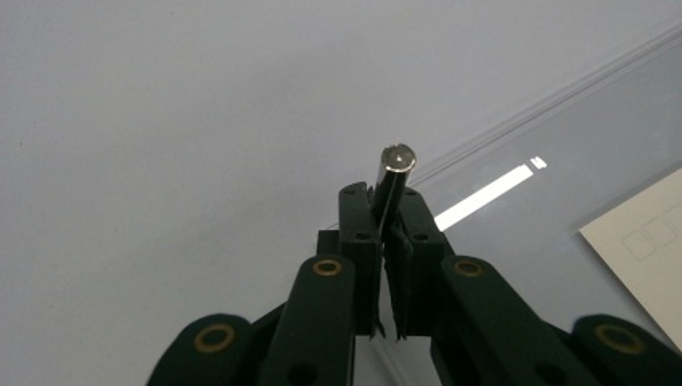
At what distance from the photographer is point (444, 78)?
158 mm

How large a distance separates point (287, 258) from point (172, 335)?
1.78 inches

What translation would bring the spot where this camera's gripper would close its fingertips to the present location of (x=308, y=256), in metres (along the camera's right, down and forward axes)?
(-0.022, 0.015, 0.013)

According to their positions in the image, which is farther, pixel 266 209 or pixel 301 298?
pixel 266 209

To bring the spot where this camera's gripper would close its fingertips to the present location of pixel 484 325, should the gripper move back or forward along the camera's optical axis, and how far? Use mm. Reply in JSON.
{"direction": "back", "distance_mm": 56}

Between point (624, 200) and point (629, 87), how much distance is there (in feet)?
0.191

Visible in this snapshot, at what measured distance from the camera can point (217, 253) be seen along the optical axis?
127 millimetres

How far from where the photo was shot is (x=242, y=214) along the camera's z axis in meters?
0.133

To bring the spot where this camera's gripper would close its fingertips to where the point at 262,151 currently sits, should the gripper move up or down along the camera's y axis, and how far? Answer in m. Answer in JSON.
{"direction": "up", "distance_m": 0.024}

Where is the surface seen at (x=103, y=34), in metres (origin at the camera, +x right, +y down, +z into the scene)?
(-0.118, -0.079, 0.172)

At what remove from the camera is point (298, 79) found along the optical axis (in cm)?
15.9

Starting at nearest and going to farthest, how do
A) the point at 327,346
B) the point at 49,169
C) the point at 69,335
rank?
the point at 327,346
the point at 69,335
the point at 49,169

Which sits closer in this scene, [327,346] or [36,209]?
[327,346]

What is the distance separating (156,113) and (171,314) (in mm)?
87

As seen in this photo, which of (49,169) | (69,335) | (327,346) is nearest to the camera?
(327,346)

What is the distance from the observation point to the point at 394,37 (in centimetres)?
16.9

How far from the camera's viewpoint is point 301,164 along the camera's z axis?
0.141 metres

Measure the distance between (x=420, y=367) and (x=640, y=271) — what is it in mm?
88

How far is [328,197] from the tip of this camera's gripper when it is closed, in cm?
2.7

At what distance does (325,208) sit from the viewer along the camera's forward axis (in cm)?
13.4

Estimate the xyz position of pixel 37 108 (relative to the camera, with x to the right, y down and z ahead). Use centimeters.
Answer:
(-13.5, -3.8, 15.4)

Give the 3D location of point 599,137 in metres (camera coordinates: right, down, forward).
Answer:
(0.108, -0.023, 0.145)

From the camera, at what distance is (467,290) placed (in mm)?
66

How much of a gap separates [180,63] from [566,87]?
0.178m

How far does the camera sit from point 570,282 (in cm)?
12.1

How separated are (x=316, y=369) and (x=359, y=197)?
0.181ft

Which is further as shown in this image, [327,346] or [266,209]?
[266,209]
